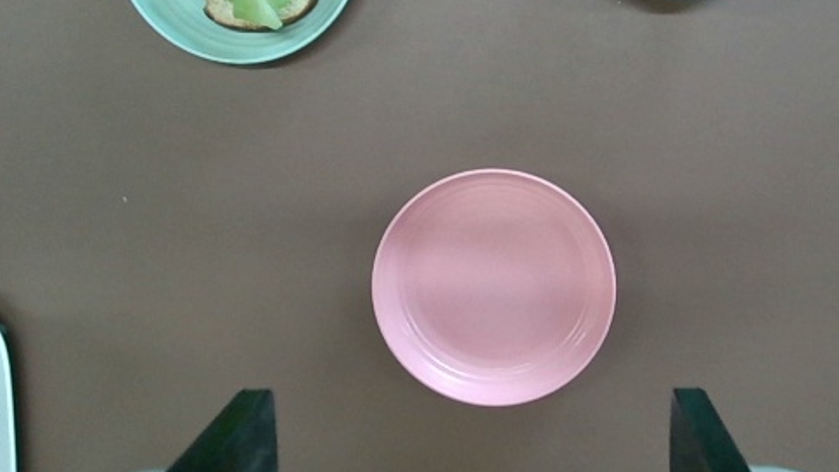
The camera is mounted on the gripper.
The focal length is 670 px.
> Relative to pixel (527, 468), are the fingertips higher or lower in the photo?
higher
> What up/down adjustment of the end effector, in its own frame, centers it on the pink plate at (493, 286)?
down 85 mm
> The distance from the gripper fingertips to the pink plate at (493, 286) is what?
400 mm
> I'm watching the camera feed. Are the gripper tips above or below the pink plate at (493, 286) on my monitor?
below
